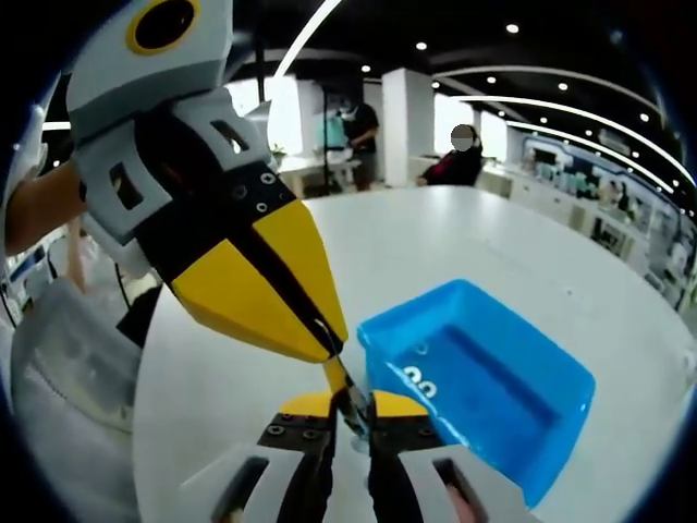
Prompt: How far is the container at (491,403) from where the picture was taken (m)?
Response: about 0.149 meters

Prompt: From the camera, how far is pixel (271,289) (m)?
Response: about 0.063 meters

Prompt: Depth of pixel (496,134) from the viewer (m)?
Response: about 3.483 meters

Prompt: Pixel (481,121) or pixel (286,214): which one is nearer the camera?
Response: pixel (286,214)

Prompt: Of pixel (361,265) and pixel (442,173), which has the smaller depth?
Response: pixel (361,265)

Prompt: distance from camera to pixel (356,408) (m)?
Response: about 0.091 meters

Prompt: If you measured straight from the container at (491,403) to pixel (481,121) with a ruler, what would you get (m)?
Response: about 5.205 meters

